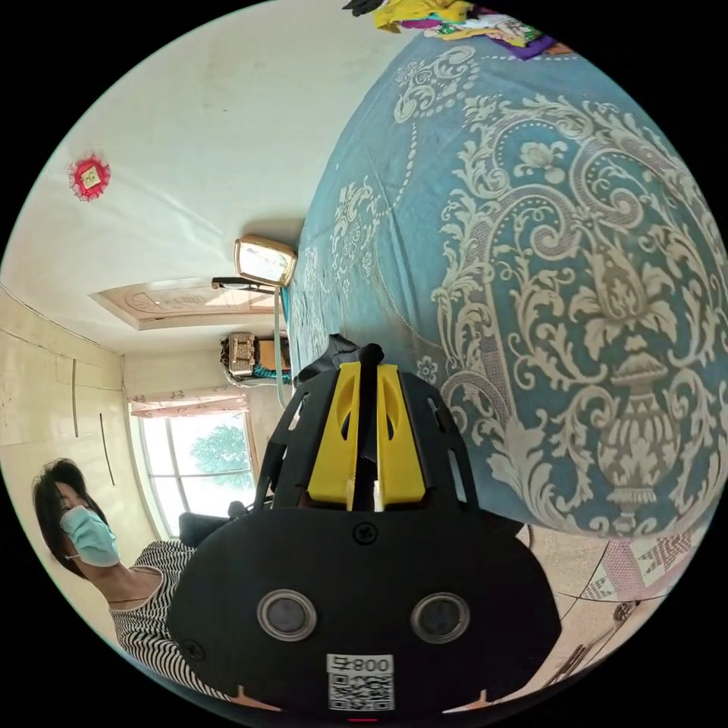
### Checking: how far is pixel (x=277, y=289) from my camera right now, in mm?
Roughly 1441 mm from the viewpoint.

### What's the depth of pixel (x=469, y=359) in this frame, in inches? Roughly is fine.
Approximately 9 in.

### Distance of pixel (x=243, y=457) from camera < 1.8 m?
no

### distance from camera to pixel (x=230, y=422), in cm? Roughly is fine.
It's roughly 327 cm from the lens.

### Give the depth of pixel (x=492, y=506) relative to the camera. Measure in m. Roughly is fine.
I'd say 0.18 m.

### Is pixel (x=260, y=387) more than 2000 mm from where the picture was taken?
yes

